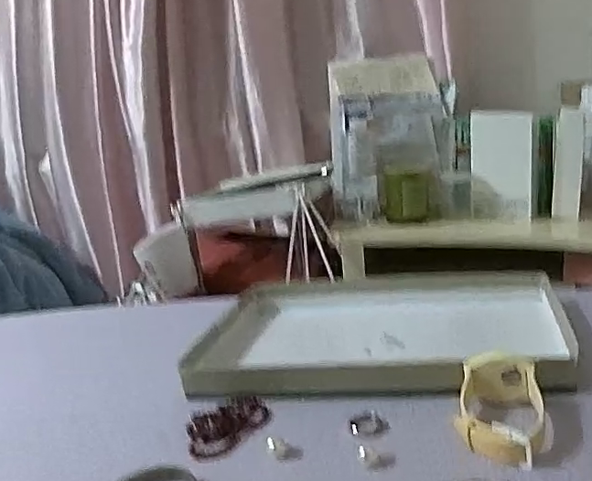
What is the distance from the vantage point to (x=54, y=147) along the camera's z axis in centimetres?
135.0

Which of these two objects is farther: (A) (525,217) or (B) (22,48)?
(B) (22,48)

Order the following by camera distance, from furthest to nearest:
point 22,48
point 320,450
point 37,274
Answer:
point 22,48 > point 37,274 > point 320,450

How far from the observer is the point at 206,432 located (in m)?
0.360

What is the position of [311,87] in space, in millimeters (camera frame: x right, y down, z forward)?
(22, -343, 1237)

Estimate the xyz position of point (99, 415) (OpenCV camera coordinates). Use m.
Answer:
(-0.162, 0.128, 0.417)

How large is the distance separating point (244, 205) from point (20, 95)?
2.969ft

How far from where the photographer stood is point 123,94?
4.151 ft

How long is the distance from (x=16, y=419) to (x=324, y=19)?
105.5 centimetres

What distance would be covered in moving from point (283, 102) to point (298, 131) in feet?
0.240

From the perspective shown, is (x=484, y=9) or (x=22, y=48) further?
(x=22, y=48)

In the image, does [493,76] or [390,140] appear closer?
[390,140]

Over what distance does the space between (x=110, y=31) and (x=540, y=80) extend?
0.978m

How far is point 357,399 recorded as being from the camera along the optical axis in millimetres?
377

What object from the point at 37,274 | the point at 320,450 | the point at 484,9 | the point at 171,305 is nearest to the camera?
the point at 320,450

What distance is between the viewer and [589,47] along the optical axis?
3.591 feet

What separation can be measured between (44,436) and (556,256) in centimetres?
80.7

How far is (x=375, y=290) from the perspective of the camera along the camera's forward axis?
55.2cm

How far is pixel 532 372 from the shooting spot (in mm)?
313

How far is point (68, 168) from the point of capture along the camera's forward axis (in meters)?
1.345

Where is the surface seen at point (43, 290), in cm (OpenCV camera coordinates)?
(-59.0, 8.1, 122.0)

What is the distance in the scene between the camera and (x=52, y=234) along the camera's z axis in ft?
4.752

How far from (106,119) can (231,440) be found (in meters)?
1.107
